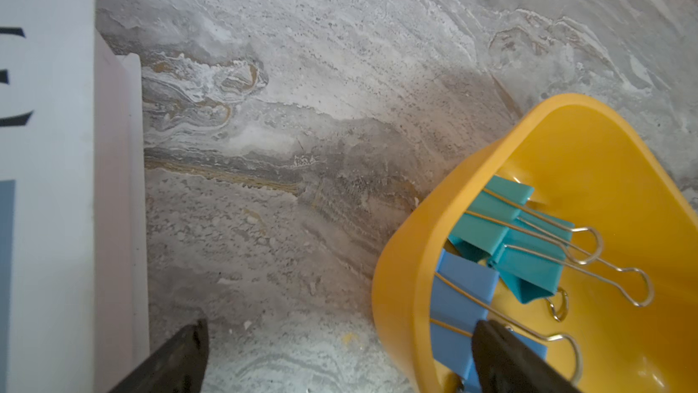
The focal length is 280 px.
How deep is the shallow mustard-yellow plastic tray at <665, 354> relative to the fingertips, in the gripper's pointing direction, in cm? 4.5 centimeters
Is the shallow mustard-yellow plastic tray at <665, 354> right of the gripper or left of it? Right
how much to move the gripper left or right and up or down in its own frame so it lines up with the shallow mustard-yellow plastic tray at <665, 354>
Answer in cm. 20.1 centimeters to the right and 8.7 centimeters down
